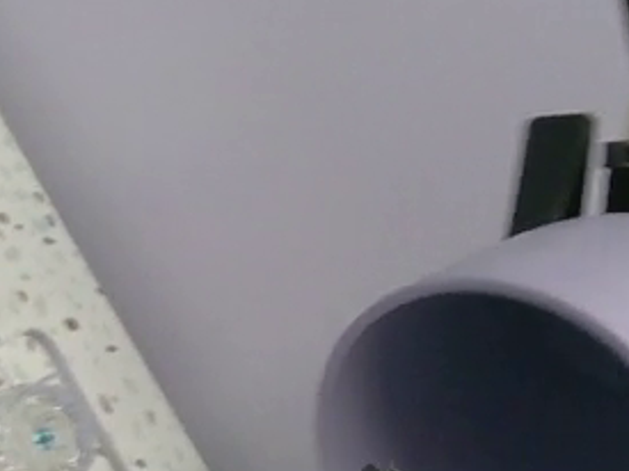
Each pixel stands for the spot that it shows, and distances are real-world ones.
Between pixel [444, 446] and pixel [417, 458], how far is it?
1.0 cm
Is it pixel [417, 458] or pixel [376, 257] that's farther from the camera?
pixel [376, 257]
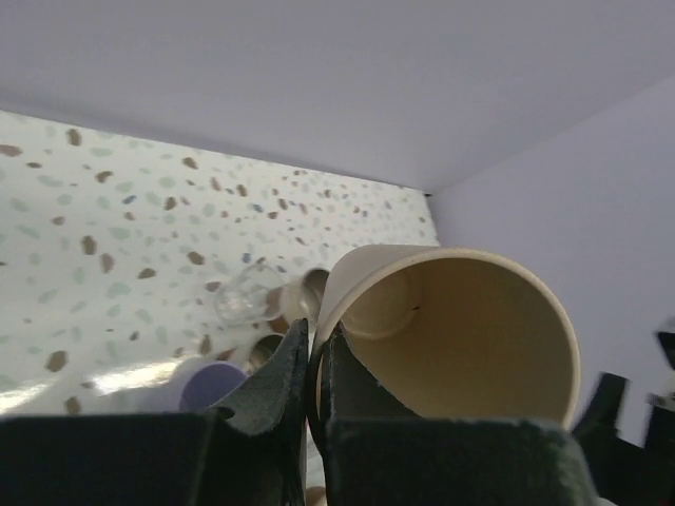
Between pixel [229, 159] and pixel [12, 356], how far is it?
33.8 cm
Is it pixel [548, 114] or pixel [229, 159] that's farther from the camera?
pixel [548, 114]
